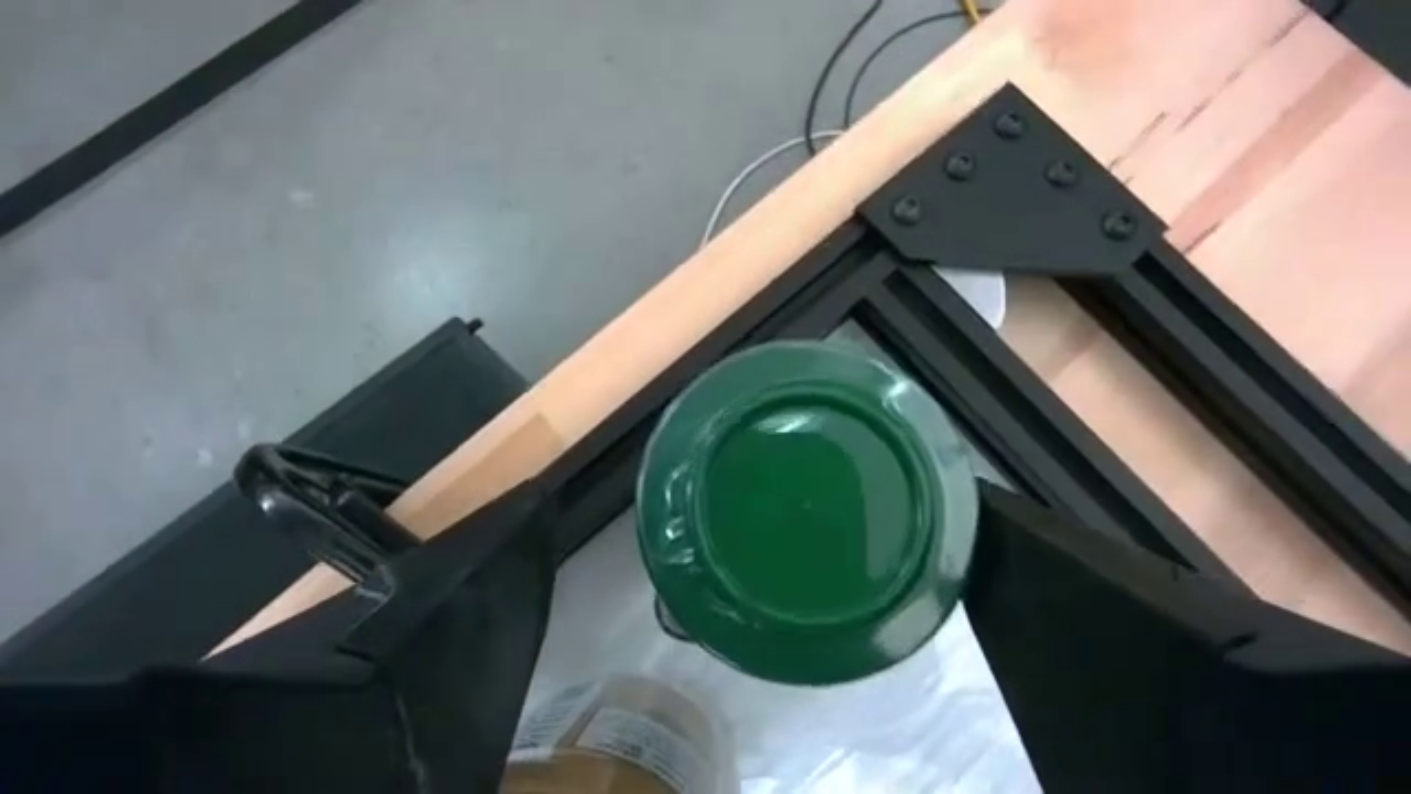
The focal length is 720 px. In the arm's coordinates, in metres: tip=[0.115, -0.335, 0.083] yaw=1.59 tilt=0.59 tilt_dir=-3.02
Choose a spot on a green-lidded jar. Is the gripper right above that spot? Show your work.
Green-lidded jar: at (805, 484)
Going straight down, the gripper lands at: (770, 517)
Gap right in the image ≈ 0.004 m
Gap up in the image ≈ 0.004 m
Image right, in the arm's axes = (cos(yaw), sin(yaw)) = (cos(1.59), sin(1.59)) = (-0.019, 1.000)
Image up, in the arm's axes = (-sin(yaw), cos(yaw)) = (-1.000, -0.019)
Move = gap right * image right + gap up * image up = 0.004 * (-0.019, 1.000) + 0.004 * (-1.000, -0.019) = (-0.004, 0.004) m
Target = tip + move = (0.115, -0.335) + (-0.004, 0.004) = (0.111, -0.331) m
Length of the move = sqrt((-0.004)^2 + 0.004^2) = 0.006 m
Lined up (within 0.02 m)? 0.006 < 0.02, so yes
